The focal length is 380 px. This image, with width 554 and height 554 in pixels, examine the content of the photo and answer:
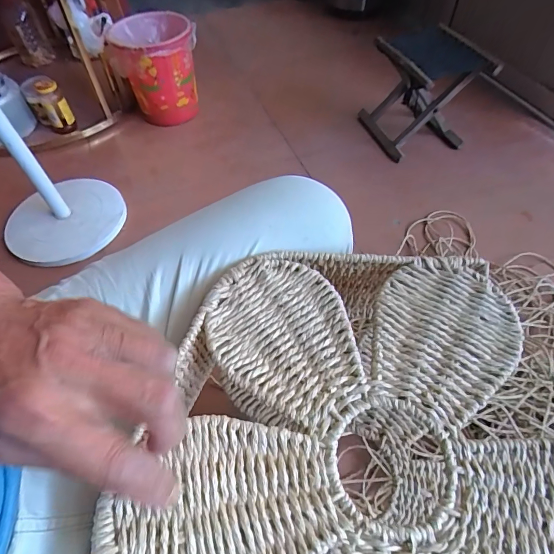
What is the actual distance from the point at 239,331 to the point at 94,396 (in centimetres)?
13.0

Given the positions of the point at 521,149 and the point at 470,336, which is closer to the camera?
the point at 470,336

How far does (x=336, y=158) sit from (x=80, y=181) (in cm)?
88.0

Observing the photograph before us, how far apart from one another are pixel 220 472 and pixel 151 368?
0.312ft

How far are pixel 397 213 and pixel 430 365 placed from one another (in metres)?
1.156

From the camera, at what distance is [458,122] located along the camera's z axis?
1.237 metres

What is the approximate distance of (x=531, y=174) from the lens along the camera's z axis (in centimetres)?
120.9

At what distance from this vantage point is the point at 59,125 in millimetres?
1242

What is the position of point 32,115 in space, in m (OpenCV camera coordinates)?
(-0.801, -0.529, 1.244)

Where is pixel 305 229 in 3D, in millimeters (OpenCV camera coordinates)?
(26, -43, 346)

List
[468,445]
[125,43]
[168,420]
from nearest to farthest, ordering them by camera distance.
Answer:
1. [168,420]
2. [468,445]
3. [125,43]

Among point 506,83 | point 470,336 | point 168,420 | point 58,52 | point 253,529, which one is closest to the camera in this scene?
point 168,420

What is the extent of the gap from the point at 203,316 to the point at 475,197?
46.80 inches

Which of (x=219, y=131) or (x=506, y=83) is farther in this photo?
(x=219, y=131)

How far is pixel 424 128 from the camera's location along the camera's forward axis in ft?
3.778

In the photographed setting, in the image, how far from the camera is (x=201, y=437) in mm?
253

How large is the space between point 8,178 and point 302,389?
131.4 centimetres

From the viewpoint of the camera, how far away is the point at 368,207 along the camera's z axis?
4.708 feet

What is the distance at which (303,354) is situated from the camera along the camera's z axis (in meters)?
0.290

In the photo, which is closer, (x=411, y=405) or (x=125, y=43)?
(x=411, y=405)

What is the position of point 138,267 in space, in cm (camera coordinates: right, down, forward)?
(-12.5, -0.8, 34.2)

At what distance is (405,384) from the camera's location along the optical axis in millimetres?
278

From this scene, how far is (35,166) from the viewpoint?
878 millimetres
